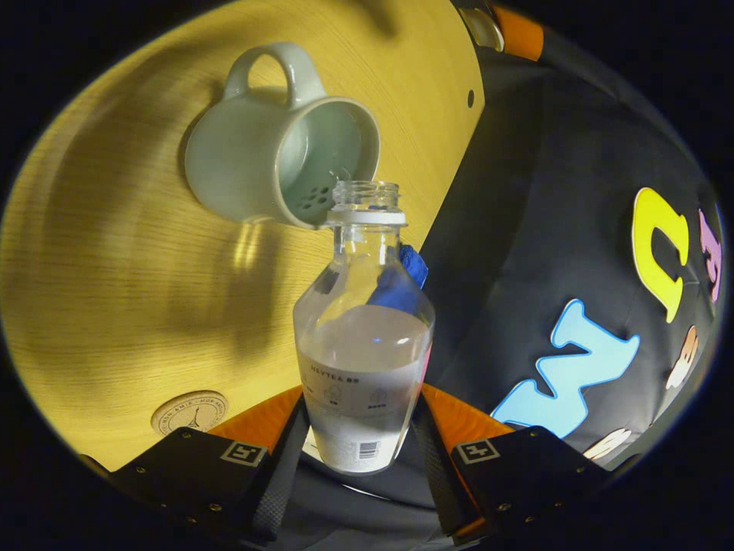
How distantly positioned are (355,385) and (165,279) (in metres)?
0.138

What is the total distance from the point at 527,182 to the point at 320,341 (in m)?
0.551

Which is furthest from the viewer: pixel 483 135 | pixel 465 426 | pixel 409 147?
pixel 483 135

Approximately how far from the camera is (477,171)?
1.476 ft

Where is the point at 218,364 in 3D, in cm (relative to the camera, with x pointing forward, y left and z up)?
(18.2, 13.9, -9.4)

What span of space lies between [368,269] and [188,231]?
0.391ft

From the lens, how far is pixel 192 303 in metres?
0.142

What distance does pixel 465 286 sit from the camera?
45.2 centimetres

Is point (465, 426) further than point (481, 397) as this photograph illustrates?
No

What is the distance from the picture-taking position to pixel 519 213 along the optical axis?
411 mm

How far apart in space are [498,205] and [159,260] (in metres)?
0.536

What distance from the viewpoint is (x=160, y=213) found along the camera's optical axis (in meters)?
0.097

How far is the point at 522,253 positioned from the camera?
0.408 m

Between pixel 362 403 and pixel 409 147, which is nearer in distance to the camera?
pixel 362 403

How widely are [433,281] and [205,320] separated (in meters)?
0.415

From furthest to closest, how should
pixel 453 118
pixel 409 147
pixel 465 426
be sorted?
pixel 453 118
pixel 409 147
pixel 465 426

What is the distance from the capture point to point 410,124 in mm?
264

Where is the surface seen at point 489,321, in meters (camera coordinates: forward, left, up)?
(0.428, -0.242, -0.101)

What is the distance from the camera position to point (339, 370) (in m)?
0.083

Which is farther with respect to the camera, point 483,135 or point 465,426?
point 483,135

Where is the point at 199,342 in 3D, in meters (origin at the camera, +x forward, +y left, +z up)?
(0.158, 0.137, -0.061)

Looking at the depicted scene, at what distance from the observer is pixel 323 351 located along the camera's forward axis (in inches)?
3.37

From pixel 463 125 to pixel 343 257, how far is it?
48.6 cm
